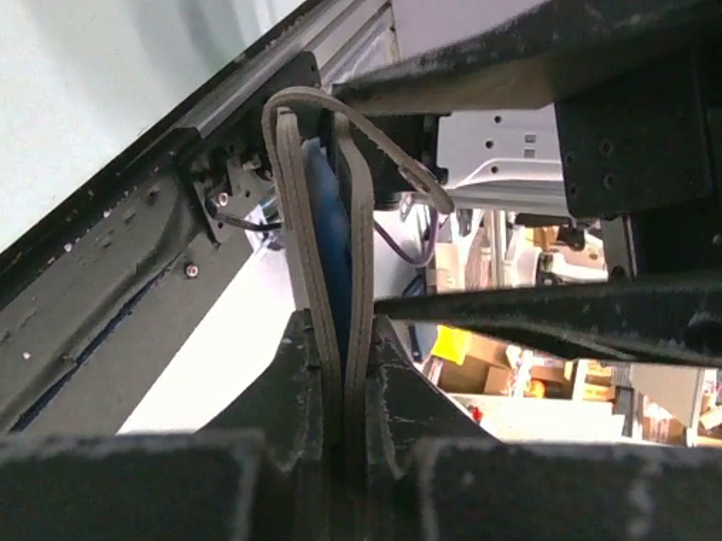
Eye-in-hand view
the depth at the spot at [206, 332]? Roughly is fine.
46 cm.
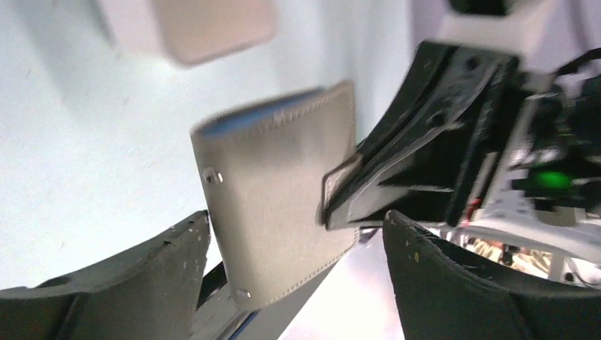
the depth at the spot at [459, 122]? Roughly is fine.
18 cm.
